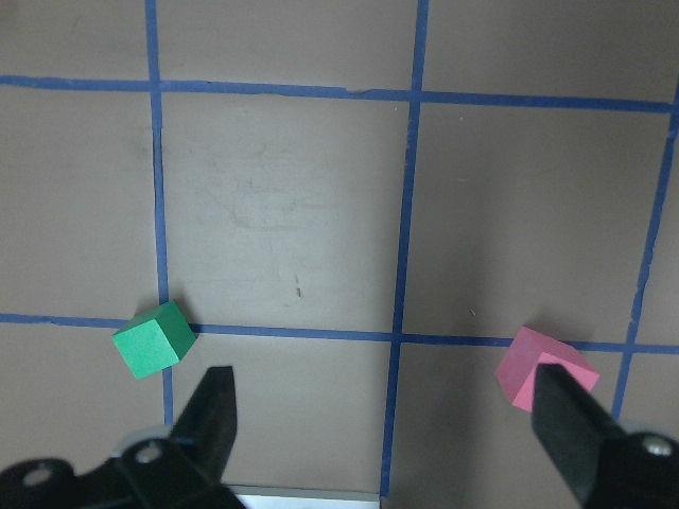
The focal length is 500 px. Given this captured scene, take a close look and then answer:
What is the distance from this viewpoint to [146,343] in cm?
46.2

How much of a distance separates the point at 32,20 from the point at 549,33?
46.0 cm

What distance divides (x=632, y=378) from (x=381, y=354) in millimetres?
264

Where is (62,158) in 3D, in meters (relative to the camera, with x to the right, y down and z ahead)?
(-0.272, -0.090, 0.472)

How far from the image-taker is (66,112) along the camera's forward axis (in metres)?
0.461

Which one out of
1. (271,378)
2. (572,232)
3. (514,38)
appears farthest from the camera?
(271,378)

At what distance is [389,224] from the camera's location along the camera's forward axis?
48.2 cm

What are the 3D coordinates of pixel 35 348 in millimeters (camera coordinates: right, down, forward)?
(-330, 101, 522)

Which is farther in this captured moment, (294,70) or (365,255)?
(365,255)

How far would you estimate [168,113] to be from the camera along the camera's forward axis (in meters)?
0.460

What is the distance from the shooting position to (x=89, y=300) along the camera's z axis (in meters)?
0.508

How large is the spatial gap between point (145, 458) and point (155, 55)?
0.435 meters

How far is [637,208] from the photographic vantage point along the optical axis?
0.473 meters

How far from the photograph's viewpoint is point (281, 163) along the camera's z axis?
46.9cm

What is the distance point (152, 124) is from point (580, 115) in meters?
0.395

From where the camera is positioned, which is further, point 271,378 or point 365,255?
point 271,378

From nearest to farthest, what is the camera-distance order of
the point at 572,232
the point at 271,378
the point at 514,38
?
the point at 514,38 < the point at 572,232 < the point at 271,378

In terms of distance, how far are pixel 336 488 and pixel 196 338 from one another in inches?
9.14

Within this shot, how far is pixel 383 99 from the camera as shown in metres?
0.453

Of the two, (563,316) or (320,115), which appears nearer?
(320,115)

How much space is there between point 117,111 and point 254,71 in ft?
0.439

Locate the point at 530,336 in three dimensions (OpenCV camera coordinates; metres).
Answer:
(0.179, 0.082, 0.486)

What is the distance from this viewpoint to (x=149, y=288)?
19.80 inches
